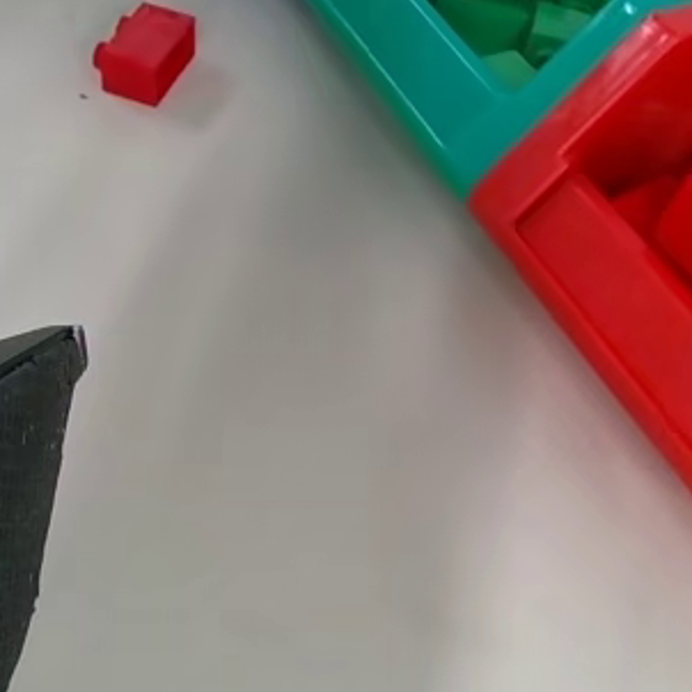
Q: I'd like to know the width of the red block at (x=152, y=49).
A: 0.023 metres.
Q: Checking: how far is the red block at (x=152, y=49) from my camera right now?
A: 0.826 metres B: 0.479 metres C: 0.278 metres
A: C
